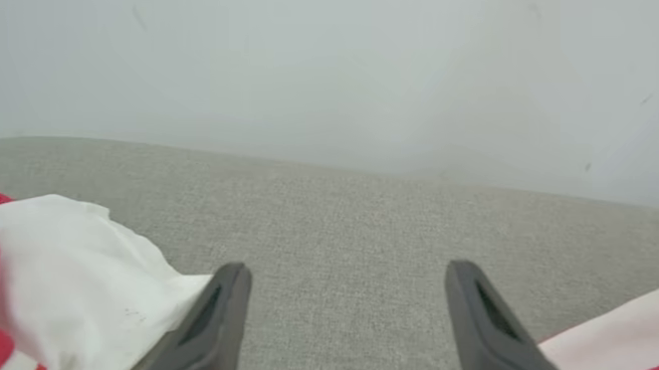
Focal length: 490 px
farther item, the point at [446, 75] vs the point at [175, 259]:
the point at [446, 75]
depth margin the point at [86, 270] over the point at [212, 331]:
11.7 cm
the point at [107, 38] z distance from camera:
58.0 cm
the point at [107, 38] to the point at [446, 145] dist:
42.2 cm
